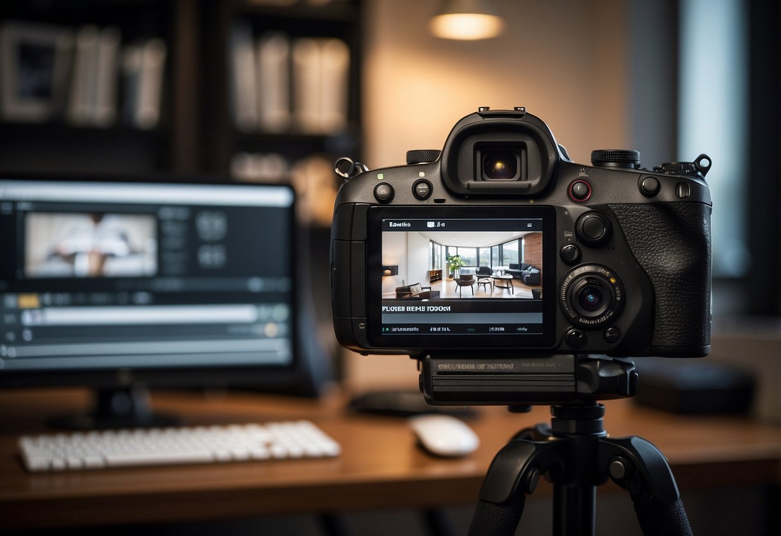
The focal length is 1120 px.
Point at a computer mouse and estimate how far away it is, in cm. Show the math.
Location: (444, 435)
Opposite edges: (409, 423), (479, 445)
Size in pixels = √((479 - 409)² + (445 - 423)²) = 73 px
Real size ≈ 7.0 cm
Depth = focal length × real size / size in pixels = 1120 × 7.0 / 73 = 107.4 cm
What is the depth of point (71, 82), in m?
1.83
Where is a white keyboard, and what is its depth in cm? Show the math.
Location: (176, 446)
Opposite edges: (21, 451), (333, 439)
Size in pixels = √((333 - 21)² + (451 - 439)²) = 312 px
Real size ≈ 29.8 cm
Depth = focal length × real size / size in pixels = 1120 × 29.8 / 312 = 107.0 cm
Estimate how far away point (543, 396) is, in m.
0.76
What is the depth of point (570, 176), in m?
0.78
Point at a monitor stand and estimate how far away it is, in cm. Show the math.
Location: (116, 411)
Opposite edges: (47, 421), (178, 418)
Size in pixels = √((178 - 47)² + (421 - 418)²) = 131 px
Real size ≈ 14.3 cm
Depth = focal length × real size / size in pixels = 1120 × 14.3 / 131 = 122.3 cm
